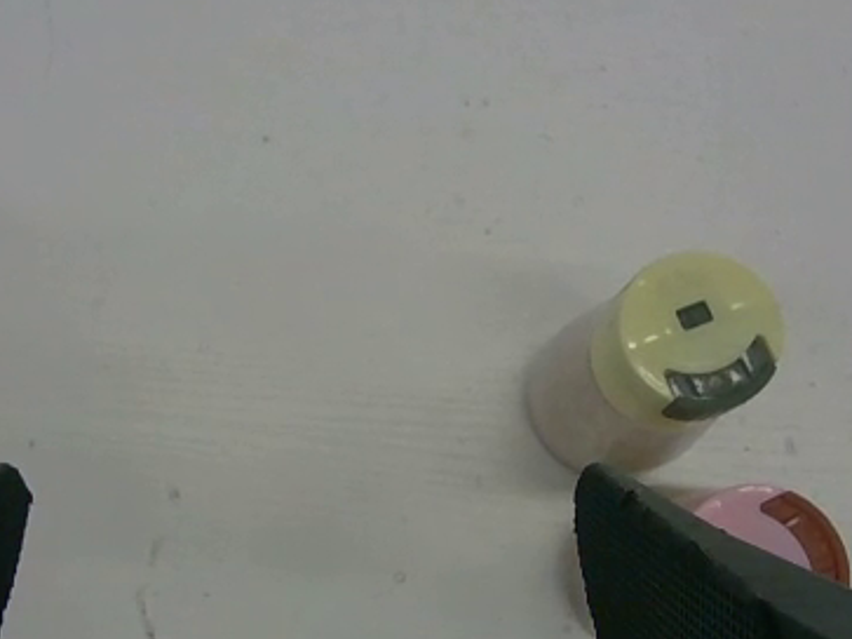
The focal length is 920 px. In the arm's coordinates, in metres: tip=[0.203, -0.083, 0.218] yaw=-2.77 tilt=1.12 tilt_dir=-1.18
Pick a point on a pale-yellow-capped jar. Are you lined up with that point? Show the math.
Pale-yellow-capped jar: pixel (639, 374)
Going straight down, the gripper lands at: (336, 597)
Gap right in the picture ≈ 0.089 m
Gap up in the picture ≈ 0.054 m
Picture right, in the arm's axes = (cos(yaw), sin(yaw)) = (cos(-2.77), sin(-2.77)) = (-0.932, -0.363)
Picture up, in the arm's axes = (-sin(yaw), cos(yaw)) = (0.363, -0.932)
Move = gap right × picture right + gap up × picture up = 0.089 × (-0.932, -0.363) + 0.054 × (0.363, -0.932) = (-0.063, -0.083) m
New position = tip + move = (0.203, -0.083) + (-0.063, -0.083) = (0.140, -0.166) m
Length of the move = √((-0.063)² + (-0.083)²) = 0.104 m
Lined up (within 0.02 m)? 0.104 ≥ 0.02, so no
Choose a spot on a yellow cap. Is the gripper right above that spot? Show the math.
Yellow cap: pixel (686, 346)
Going straight down, the gripper lands at: (336, 597)
Gap right in the picture ≈ 0.102 m
Gap up in the picture ≈ 0.062 m
Picture right, in the arm's axes = (cos(yaw), sin(yaw)) = (cos(-2.77), sin(-2.77)) = (-0.932, -0.363)
Picture up, in the arm's axes = (-sin(yaw), cos(yaw)) = (0.363, -0.932)
Move = gap right × picture right + gap up × picture up = 0.102 × (-0.932, -0.363) + 0.062 × (0.363, -0.932) = (-0.073, -0.095) m
New position = tip + move = (0.203, -0.083) + (-0.073, -0.095) = (0.130, -0.178) m
Length of the move = √((-0.073)² + (-0.095)²) = 0.120 m
Lined up (within 0.02 m)? 0.120 ≥ 0.02, so no
